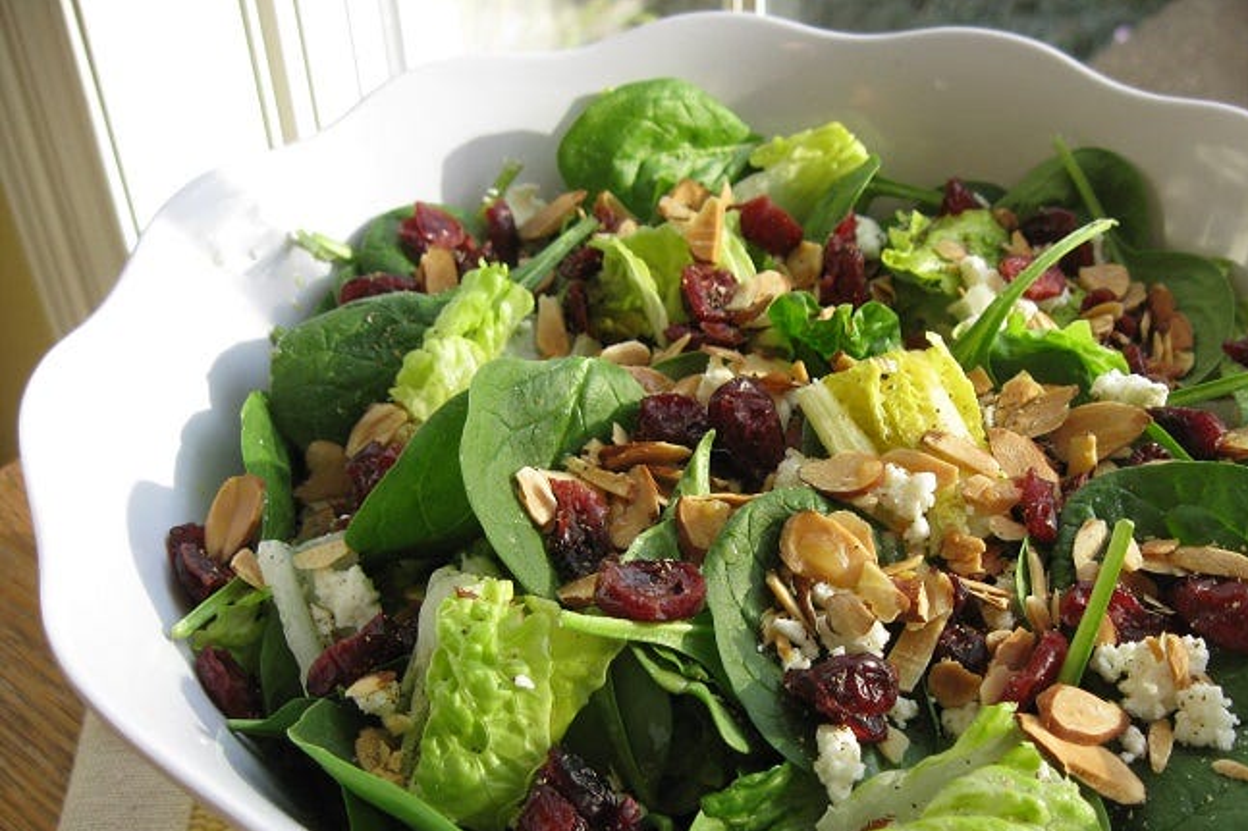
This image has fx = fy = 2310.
Judging from the image, the dried cranberry at (651, 590) is about 19 millimeters long.
Width-wise, the crumbled feta cheese at (1146, 673) comes in at 13 millimeters.
The span of the dried cranberry at (651, 590) from edge to edge is 10 millimeters.
The direct distance between the toasted almond slice at (1086, 764) and the dried cranberry at (651, 590) works out to 78 millimeters.
The physical length of the toasted almond slice at (1086, 764) comes to roughly 24 millimeters.
